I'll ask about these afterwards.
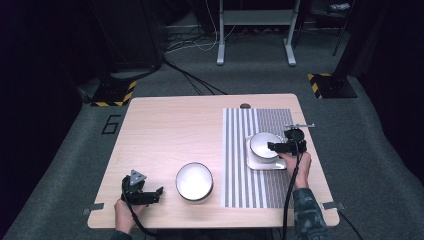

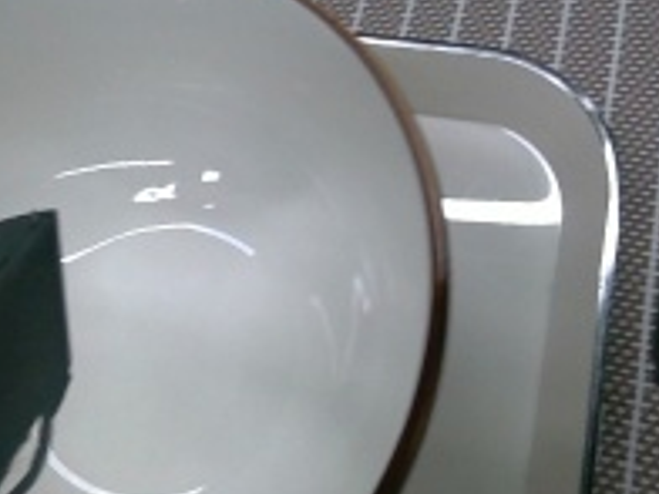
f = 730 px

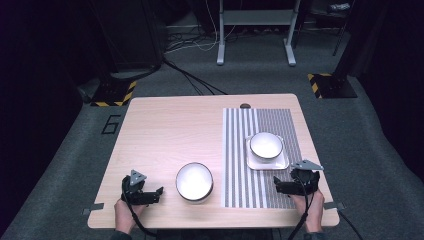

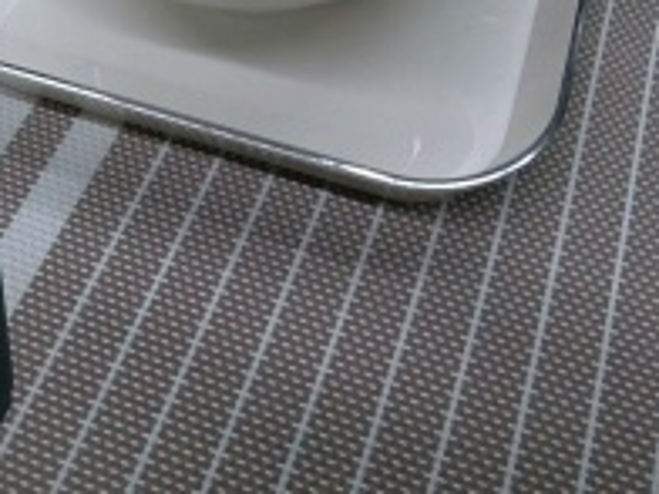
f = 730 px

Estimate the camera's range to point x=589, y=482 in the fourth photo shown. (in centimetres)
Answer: 13.8 cm
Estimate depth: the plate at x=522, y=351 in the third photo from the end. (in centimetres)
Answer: 15.1 cm
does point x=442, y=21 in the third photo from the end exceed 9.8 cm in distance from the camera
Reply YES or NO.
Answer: YES
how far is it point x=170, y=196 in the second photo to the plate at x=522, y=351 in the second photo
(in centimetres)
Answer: 8.1 cm
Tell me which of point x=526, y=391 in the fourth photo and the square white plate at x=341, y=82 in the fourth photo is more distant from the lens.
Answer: The square white plate at x=341, y=82 in the fourth photo
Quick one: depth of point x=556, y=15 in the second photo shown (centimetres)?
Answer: 18.1 cm
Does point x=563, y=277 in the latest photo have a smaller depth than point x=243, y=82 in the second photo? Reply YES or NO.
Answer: NO
